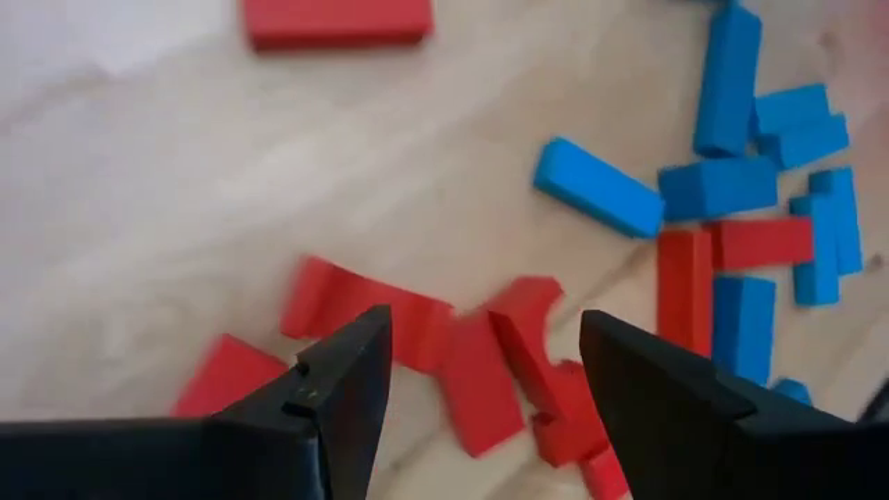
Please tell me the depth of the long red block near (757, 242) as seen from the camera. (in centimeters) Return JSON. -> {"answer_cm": 27.6}
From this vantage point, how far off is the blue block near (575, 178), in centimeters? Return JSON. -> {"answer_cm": 22.4}
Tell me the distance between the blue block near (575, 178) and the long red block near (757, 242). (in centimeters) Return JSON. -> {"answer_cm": 14.1}
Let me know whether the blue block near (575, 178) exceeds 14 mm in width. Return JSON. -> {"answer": true}
